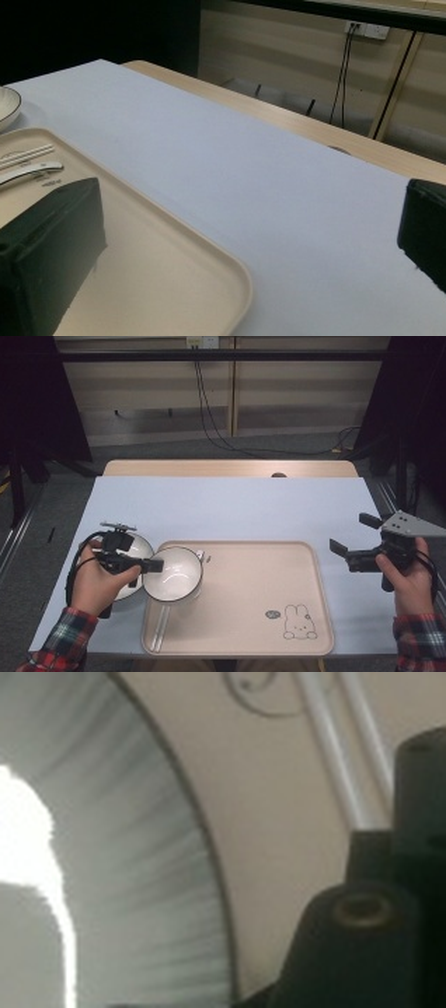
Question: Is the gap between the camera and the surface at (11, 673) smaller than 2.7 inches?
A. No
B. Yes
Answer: A.

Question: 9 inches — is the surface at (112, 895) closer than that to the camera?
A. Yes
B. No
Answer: A.

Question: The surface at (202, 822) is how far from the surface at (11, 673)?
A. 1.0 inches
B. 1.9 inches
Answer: B.

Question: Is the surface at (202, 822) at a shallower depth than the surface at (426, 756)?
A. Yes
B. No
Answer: B.

